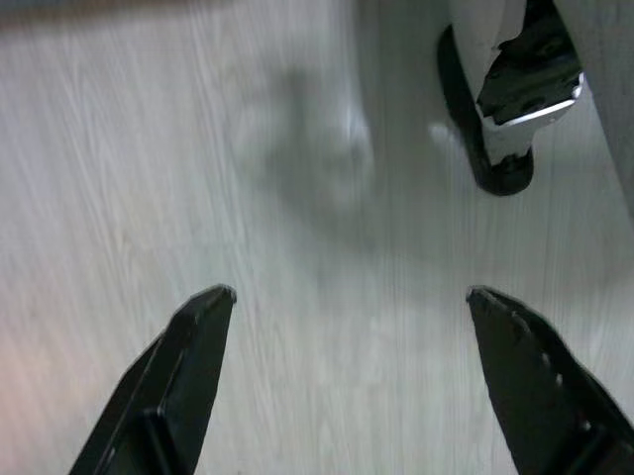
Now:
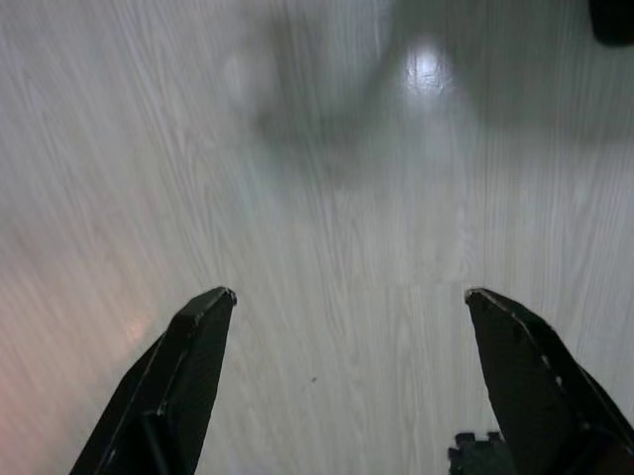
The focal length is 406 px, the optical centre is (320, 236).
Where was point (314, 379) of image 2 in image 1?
[239, 473]
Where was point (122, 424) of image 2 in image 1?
on the gripper
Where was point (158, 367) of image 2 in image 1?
on the gripper
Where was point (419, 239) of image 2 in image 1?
[335, 347]
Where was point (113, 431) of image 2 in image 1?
on the gripper
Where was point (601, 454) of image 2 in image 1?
on the gripper
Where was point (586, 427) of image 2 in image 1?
on the gripper
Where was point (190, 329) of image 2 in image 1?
on the gripper
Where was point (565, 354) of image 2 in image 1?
on the gripper
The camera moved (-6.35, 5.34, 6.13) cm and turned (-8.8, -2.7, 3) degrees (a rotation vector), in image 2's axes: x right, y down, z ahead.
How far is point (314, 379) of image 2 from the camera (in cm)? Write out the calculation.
In image 1: (239, 473)
Lens distortion: small
Without the rotation = (239, 473) rotated by (8.8, 2.7, -3) degrees = (274, 397)
Disparity in x = 274 - 314 = -40 px
Pixels from centre = 274 - 320 = -46 px
Depth = (focal length * move right - pixels from centre * move ahead) / disparity = (406 * (-6.35) - (-46) * 6.13) / (-40) = (-2578.1 - (-281.98)) / (-40) = -2296.12 / (-40) = 57.4 cm
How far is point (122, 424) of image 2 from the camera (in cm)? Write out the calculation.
In image 1: it moves with the camera, so can't triangulate
Depth by eye ≈ 6.4 cm
